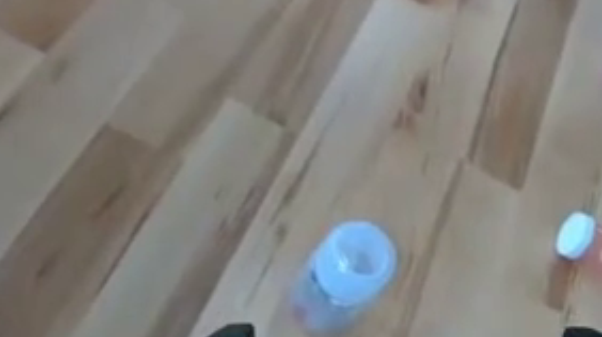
Locate the small white bottle located at x=346, y=276 first; is the cap located at x=579, y=225 on its left or right side in the image?
right
From what you can see, is the small white bottle located at x=346, y=276 too wide to fit between fingers opened to 0.6 in? Yes or no?
yes
Picture-wise, does getting the cap located at x=579, y=225 to the small white bottle located at x=346, y=276 require moving it down or up?
down
